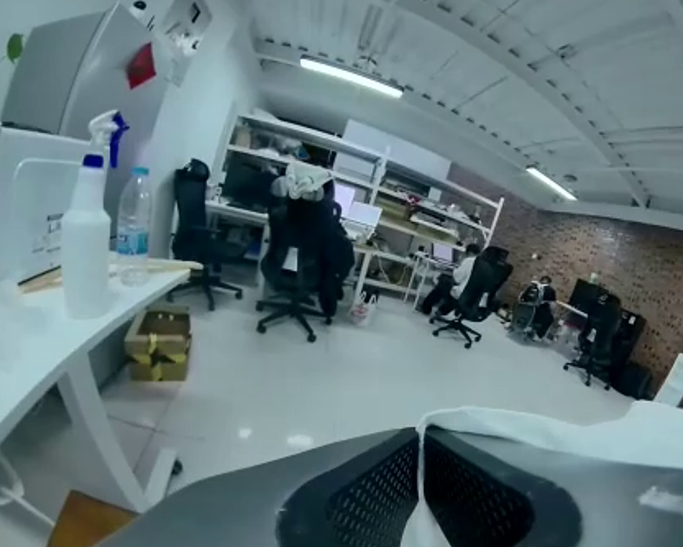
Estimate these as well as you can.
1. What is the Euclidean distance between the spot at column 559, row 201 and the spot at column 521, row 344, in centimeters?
Approximately 315.8 centimeters
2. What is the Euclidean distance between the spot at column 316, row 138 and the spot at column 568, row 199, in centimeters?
Approximately 459.2 centimeters
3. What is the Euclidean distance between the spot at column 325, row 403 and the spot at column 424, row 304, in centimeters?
Approximately 219.4 centimeters
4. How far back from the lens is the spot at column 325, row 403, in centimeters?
Approximately 129.5 centimeters
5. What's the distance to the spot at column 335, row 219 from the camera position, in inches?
Approximately 67.3 inches
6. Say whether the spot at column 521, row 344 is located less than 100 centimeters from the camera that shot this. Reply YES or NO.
NO
